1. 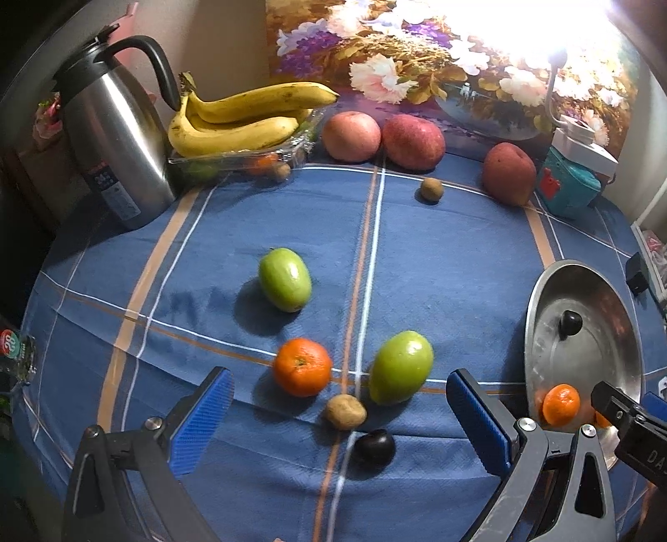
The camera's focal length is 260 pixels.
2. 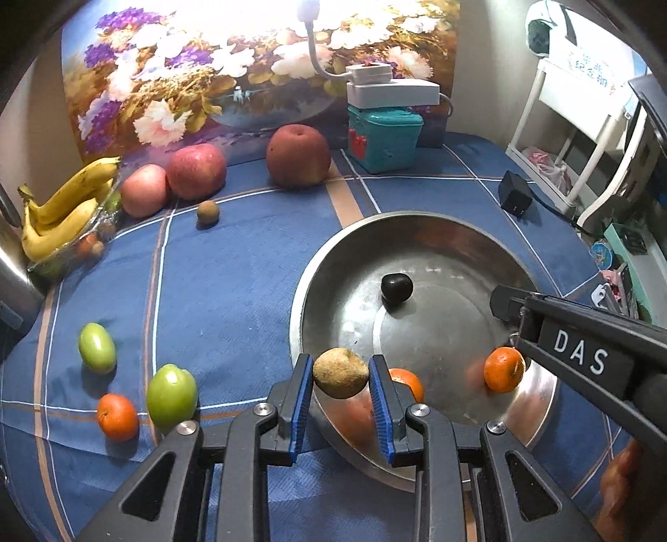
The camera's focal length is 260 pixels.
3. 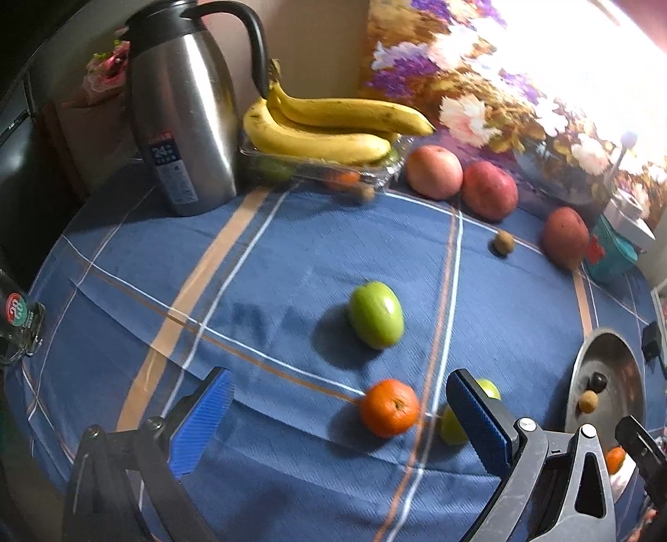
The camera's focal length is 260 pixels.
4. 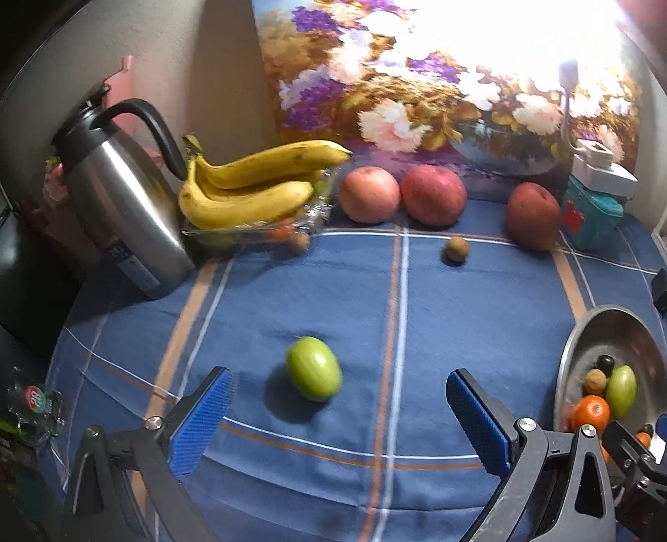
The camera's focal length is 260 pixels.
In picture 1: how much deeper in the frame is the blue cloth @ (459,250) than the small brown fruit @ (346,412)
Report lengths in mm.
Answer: 73
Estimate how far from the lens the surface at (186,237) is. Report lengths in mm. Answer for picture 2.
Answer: 235
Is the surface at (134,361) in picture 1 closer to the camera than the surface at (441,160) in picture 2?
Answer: yep
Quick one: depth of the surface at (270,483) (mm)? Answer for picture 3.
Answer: 139
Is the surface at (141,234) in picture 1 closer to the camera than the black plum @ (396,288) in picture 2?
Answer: nope
